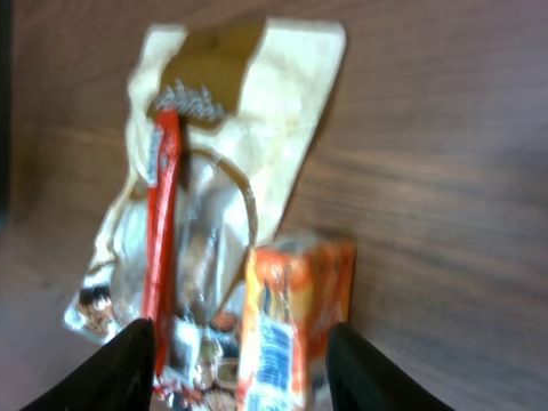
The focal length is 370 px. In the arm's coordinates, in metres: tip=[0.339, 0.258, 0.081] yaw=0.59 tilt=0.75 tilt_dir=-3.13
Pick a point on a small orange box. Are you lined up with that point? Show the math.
Small orange box: at (299, 268)
Where the gripper would land if lowered vertically: (370, 274)
Offset right in the image ≈ -0.009 m
Offset up in the image ≈ 0.010 m
Image right, in the arm's axes = (cos(yaw), sin(yaw)) = (cos(0.59), sin(0.59)) = (0.831, 0.556)
Image up, in the arm's axes = (-sin(yaw), cos(yaw)) = (-0.556, 0.831)
Move = offset right × image right + offset up × image up = -0.009 × (0.831, 0.556) + 0.010 × (-0.556, 0.831) = (-0.013, 0.003) m
Target = tip + move = (0.339, 0.258) + (-0.013, 0.003) = (0.326, 0.261) m
Length of the move = √((-0.013)² + 0.003²) = 0.013 m
Lined up (within 0.02 m)? 0.013 < 0.02, so yes
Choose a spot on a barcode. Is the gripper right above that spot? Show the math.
Barcode: at (152, 177)
Where the gripper would land if lowered vertically: (370, 274)
Offset right in the image ≈ -0.110 m
Offset up in the image ≈ 0.044 m
Image right, in the arm's axes = (cos(yaw), sin(yaw)) = (cos(0.59), sin(0.59)) = (0.831, 0.556)
Image up, in the arm's axes = (-sin(yaw), cos(yaw)) = (-0.556, 0.831)
Move = offset right × image right + offset up × image up = -0.110 × (0.831, 0.556) + 0.044 × (-0.556, 0.831) = (-0.116, -0.025) m
Target = tip + move = (0.339, 0.258) + (-0.116, -0.025) = (0.223, 0.233) m
Length of the move = √((-0.116)² + (-0.025)²) = 0.119 m
Lined up (within 0.02 m)? 0.119 ≥ 0.02, so no
